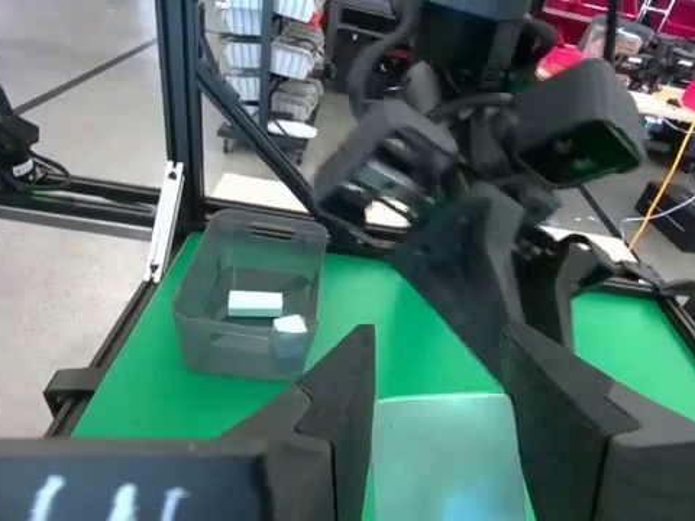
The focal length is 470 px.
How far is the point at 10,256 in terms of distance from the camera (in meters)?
1.802

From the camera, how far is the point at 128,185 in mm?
718

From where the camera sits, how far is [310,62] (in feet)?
8.448

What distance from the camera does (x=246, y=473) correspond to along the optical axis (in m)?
0.036

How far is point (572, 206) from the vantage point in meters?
2.803

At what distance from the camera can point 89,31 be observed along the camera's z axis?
4056 millimetres

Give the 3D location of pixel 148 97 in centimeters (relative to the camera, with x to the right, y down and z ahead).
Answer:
(-127.6, -105.1, 313.0)

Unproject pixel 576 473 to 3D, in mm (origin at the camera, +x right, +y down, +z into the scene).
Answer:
(33, 31, 64)

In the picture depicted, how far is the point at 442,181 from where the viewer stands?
0.624ft

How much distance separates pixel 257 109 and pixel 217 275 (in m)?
2.208

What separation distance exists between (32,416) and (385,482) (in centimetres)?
152.5

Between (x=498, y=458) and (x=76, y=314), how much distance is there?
70.41 inches

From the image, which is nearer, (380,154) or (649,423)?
(649,423)

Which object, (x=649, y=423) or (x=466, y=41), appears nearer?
(x=649, y=423)

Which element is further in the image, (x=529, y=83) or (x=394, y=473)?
(x=529, y=83)

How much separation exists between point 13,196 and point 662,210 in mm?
3142

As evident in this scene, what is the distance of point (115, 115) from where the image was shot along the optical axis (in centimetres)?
285.1
